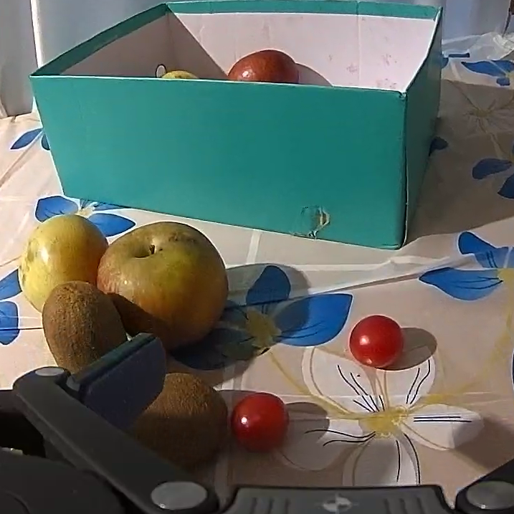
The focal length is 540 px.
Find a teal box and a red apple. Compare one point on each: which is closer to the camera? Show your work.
Teal box: pixel (323, 158), depth ≈ 31.3 cm
Red apple: pixel (267, 64), depth ≈ 46.3 cm
Compare the depths: 31.3 < 46.3
Answer: teal box
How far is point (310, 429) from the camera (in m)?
0.235
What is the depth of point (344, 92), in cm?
28.5
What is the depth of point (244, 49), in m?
0.510
